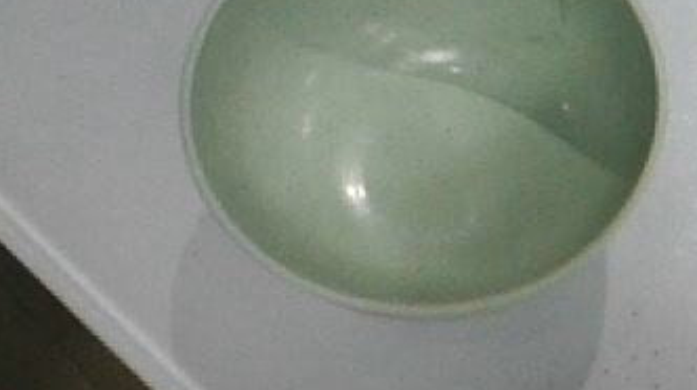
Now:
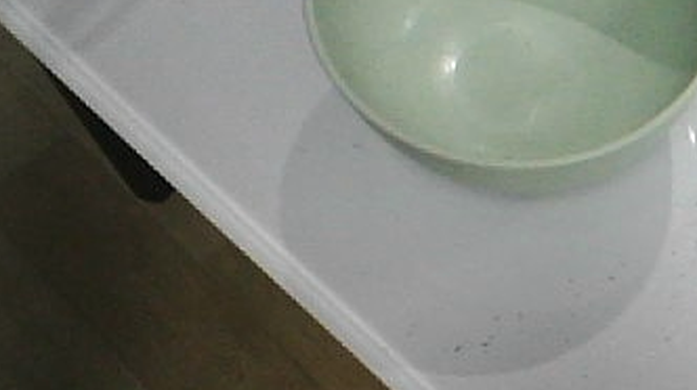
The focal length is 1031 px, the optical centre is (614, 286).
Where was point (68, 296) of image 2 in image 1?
[8, 287]
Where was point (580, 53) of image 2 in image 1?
[506, 143]
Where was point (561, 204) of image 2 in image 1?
[483, 314]
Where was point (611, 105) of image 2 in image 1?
[539, 205]
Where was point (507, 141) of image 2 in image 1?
[422, 245]
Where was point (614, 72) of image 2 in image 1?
[542, 166]
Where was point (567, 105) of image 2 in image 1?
[491, 203]
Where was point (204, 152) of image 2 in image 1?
[84, 253]
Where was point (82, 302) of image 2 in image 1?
[24, 293]
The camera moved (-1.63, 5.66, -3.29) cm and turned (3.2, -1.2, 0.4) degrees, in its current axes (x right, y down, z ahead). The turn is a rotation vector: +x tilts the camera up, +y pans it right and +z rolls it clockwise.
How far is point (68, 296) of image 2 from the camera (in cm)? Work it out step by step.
Same point in image 1: (8, 287)
Lens distortion: too large to triangulate
Estimated depth ~ 117.4 cm
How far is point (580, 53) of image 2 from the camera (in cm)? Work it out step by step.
Same point in image 1: (506, 143)
Lens distortion: small
With the camera's turn undone = (506, 143) rotated by (-3.2, 1.2, -0.4) degrees = (528, 202)
Disparity in y = 202 - 53 = 149 px
Pixels from centre = 202 - 286 = -84 px
Depth = (focal length * move down - pixels from centre * move ahead) / disparity = (1031 * 5.66 - (-84) * (-3.29)) / 149 = (5835.46 - 276.36) / 149 = 5559.1 / 149 = 37.3 cm
